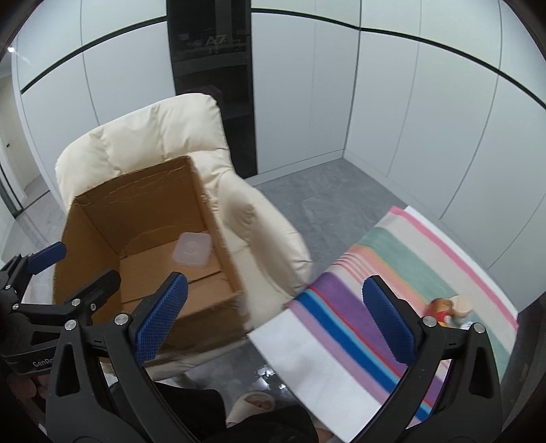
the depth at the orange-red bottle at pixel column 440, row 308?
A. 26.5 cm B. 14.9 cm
A.
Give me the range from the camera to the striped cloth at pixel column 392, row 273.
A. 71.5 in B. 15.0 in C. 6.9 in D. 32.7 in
B.
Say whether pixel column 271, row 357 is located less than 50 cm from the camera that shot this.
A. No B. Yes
B.
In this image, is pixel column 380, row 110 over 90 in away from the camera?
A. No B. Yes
A.
